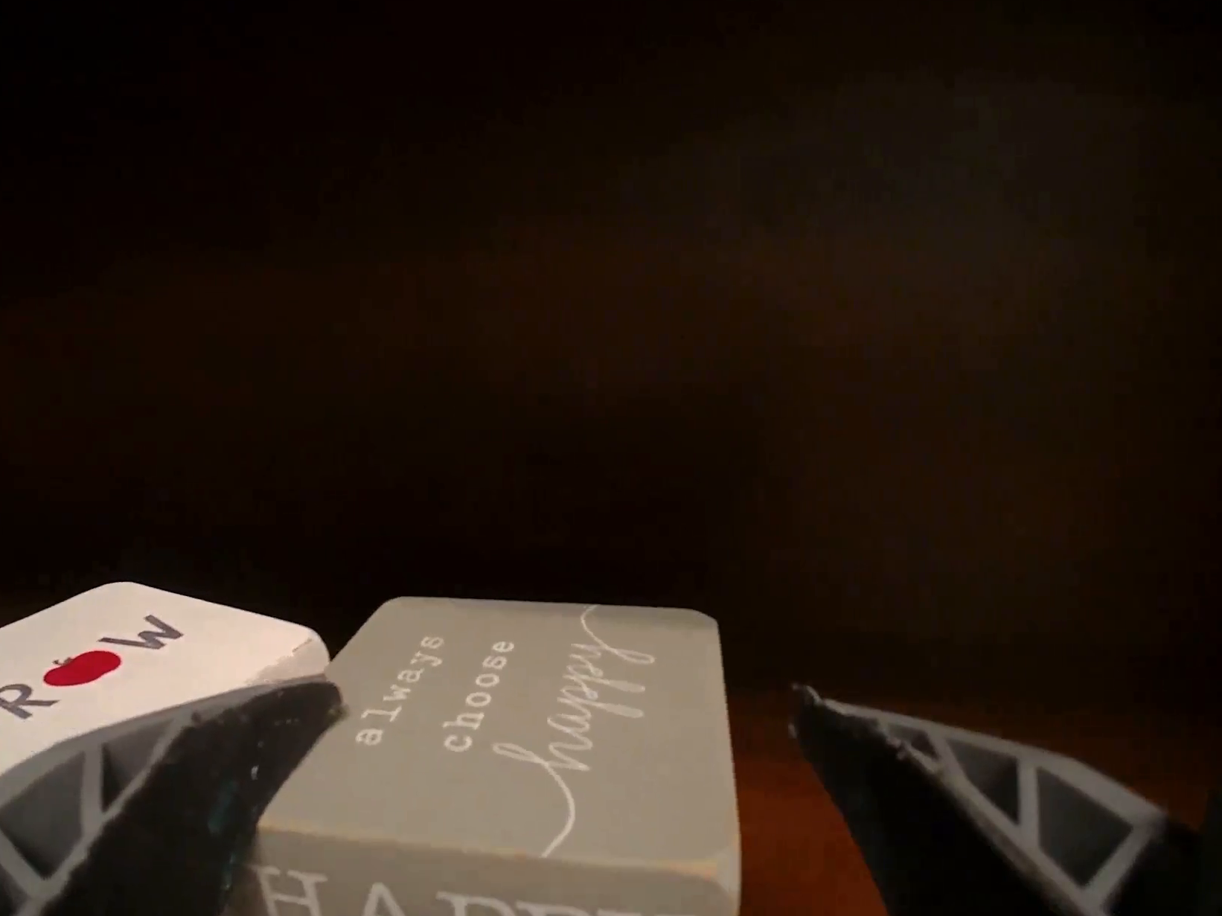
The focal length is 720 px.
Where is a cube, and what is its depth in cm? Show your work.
Position in the image: (490, 896)
Opposite edges: (256, 844), (738, 891)
Apparent size = √((738 - 256)² + (891 - 844)²) = 484 px
True size ≈ 6.0 cm
Depth = focal length × true size / apparent size = 720 × 6.0 / 484 = 8.9 cm
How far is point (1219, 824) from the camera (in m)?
0.049
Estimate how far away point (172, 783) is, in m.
0.075
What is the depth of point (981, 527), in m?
0.268
